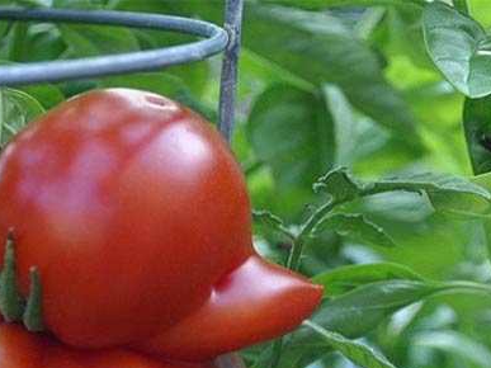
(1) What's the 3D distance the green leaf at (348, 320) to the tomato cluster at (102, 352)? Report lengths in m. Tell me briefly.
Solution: The distance is about 0.20 meters.
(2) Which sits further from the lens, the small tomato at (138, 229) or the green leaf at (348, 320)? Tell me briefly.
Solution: That would be the green leaf.
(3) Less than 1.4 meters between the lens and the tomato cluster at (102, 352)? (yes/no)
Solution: Yes.
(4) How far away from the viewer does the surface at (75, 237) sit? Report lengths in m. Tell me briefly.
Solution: 0.55 meters, roughly.
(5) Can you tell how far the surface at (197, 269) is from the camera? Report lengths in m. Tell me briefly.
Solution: About 0.56 meters from the camera.
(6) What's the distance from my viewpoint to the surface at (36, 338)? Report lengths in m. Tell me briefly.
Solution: Approximately 0.57 meters.
